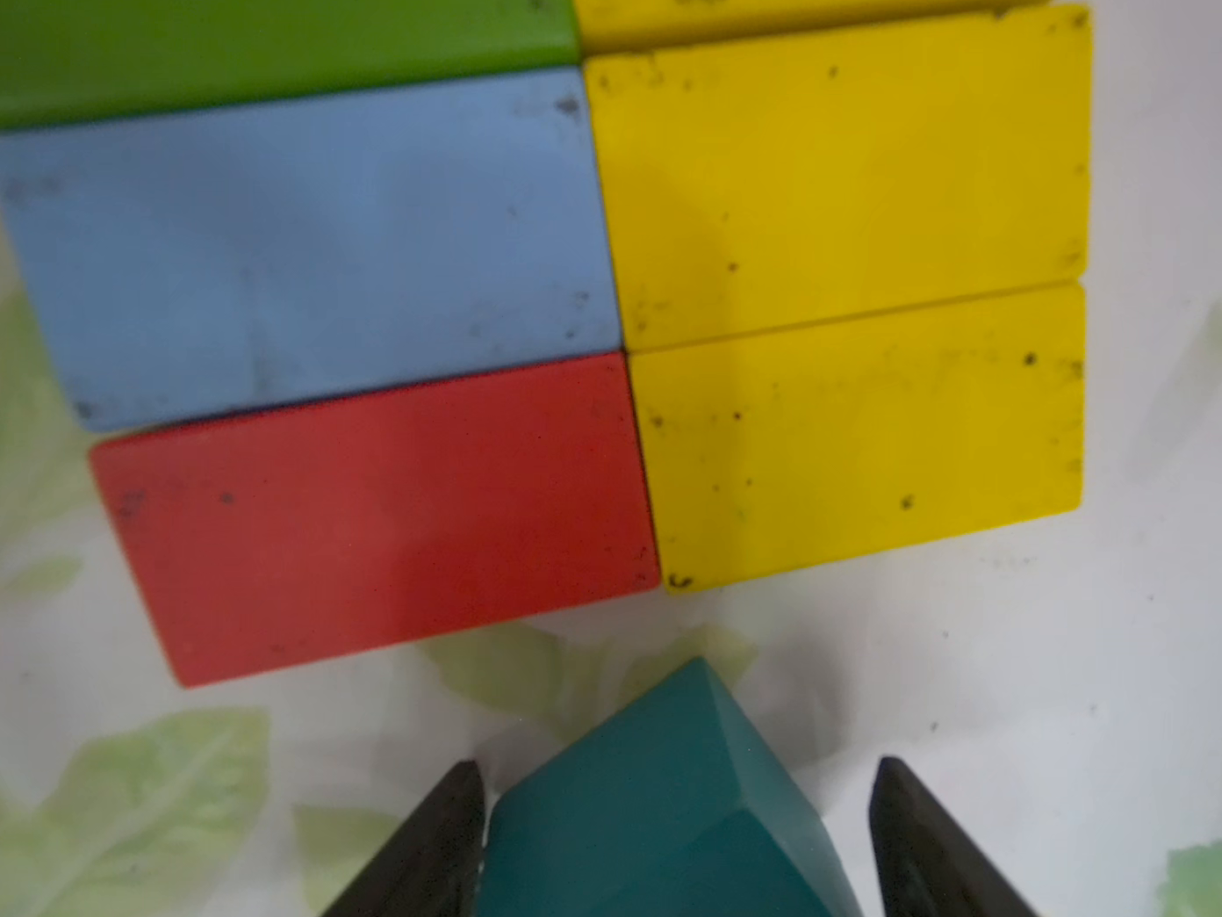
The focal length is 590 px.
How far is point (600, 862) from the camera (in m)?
0.077
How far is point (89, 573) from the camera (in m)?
0.083
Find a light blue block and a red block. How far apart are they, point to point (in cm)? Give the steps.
Light blue block: pixel (260, 255), depth ≈ 6.5 cm
Red block: pixel (365, 522), depth ≈ 7.2 cm
Offset in the image plane ≈ 2.9 cm
Depth offset = 7.2 - 6.5 = 0.7 cm
Distance = sqrt(offset in the image plane^2 + depth offset^2) = sqrt(2.9^2 + 0.7^2) = 3.0 cm
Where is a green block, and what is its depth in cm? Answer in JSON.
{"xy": [664, 877], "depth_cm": 7.1}
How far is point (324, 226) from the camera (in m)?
0.065
